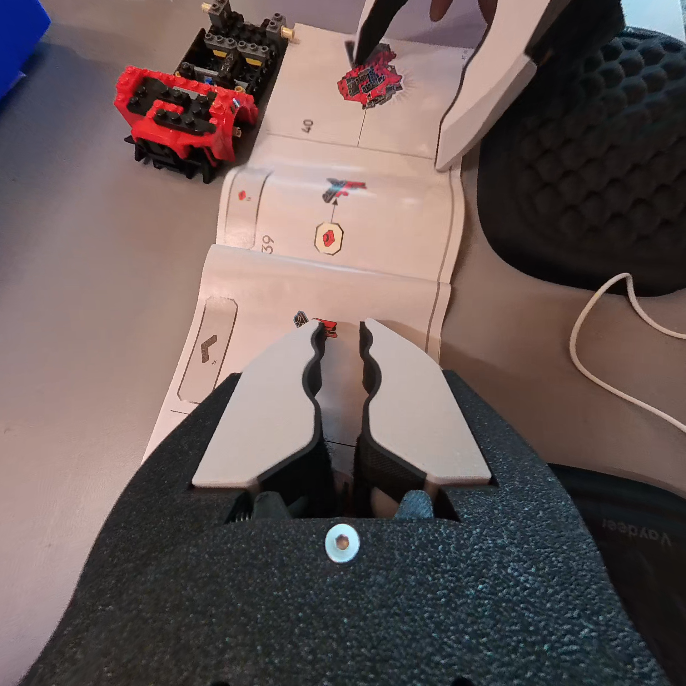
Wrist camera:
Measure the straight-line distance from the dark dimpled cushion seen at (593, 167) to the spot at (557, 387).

Approx. 11.8 centimetres.

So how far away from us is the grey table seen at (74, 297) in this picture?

Approx. 15.4 centimetres.

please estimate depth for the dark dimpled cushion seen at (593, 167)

Approx. 15.2 centimetres.

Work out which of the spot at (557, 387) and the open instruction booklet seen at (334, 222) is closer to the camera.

The spot at (557, 387).

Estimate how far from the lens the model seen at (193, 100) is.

Approx. 16.2 centimetres.

